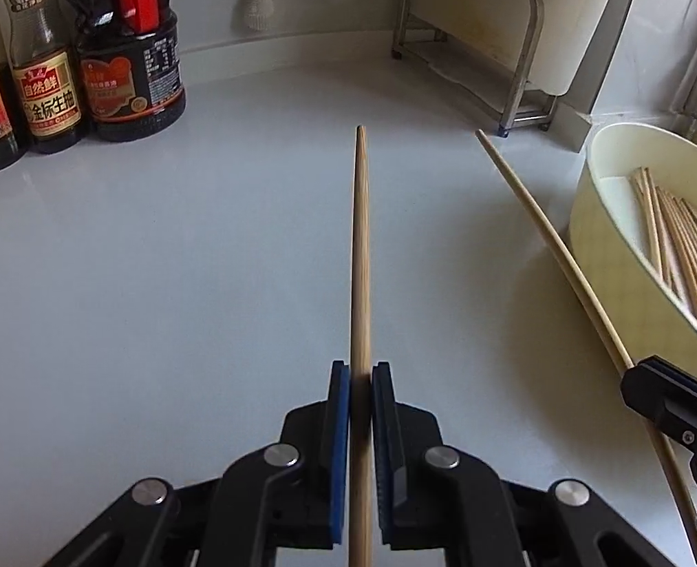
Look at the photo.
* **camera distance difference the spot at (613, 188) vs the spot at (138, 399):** 12cm
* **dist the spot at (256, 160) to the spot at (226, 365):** 19cm
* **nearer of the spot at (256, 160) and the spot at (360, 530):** The spot at (360, 530)
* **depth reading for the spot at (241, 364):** 22cm
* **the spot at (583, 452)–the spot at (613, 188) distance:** 24cm
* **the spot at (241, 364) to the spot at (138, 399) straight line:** 6cm
